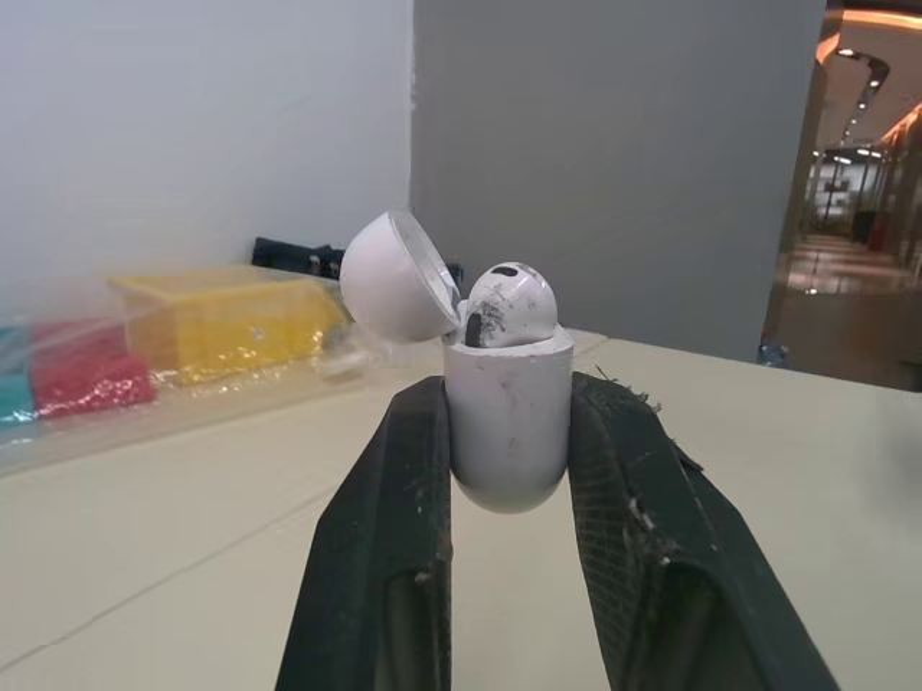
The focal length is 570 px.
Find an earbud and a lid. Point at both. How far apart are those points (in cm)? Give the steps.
Earbud: pixel (510, 303), depth ~ 8.2 cm
Lid: pixel (401, 294), depth ~ 8.1 cm
Difference in the image plane ~ 1.6 cm
Depth difference = 8.2 - 8.1 = 0.1 cm
Straight-line distance = sqrt(difference in the image plane**2 + depth difference**2) = sqrt(1.6**2 + 0.1**2) = 1.6 cm
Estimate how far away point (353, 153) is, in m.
0.83
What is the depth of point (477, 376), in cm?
8.1
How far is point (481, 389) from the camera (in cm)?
8.1
